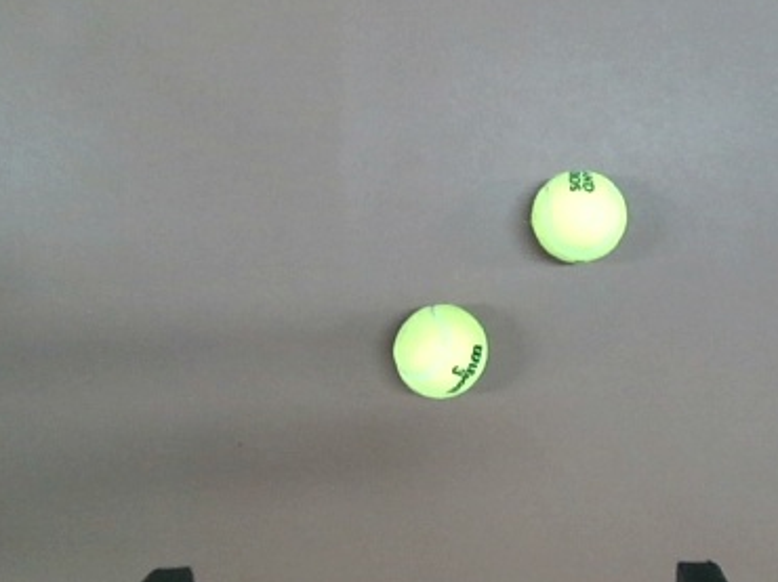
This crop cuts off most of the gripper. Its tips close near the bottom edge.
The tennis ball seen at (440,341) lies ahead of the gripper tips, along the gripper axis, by 41 cm.
